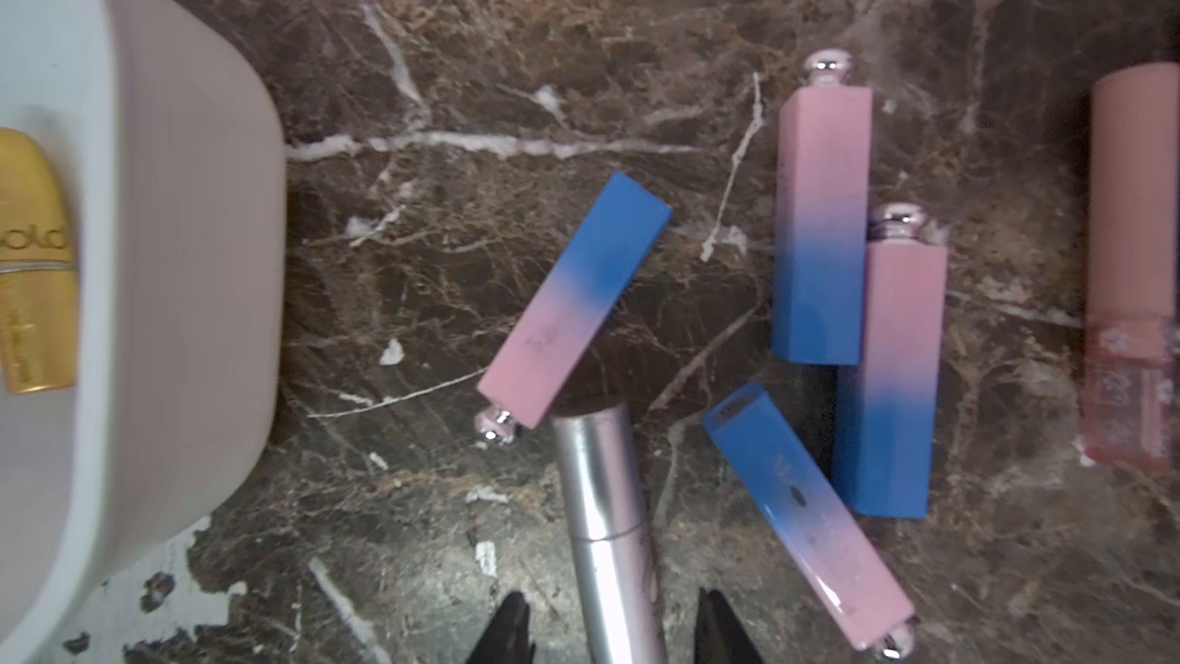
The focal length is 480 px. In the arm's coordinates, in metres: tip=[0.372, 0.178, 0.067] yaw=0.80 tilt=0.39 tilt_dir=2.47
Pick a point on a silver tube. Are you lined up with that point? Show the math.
Silver tube: pixel (598, 473)
Where the gripper would land: (618, 489)
Offset right in the picture: about -0.006 m
Offset up in the picture: about 0.004 m
Picture right, in the arm's axes = (cos(yaw), sin(yaw)) = (cos(0.80), sin(0.80)) = (0.697, 0.717)
Picture up, in the arm's axes = (-sin(yaw), cos(yaw)) = (-0.717, 0.697)
Move = offset right * picture right + offset up * picture up = -0.006 * (0.697, 0.717) + 0.004 * (-0.717, 0.697) = (-0.007, -0.002) m
Target = tip + move = (0.372, 0.178) + (-0.007, -0.002) = (0.365, 0.176) m
Length of the move = sqrt((-0.007)^2 + (-0.002)^2) = 0.007 m
Lined up (within 0.02 m)? 0.007 < 0.02, so yes
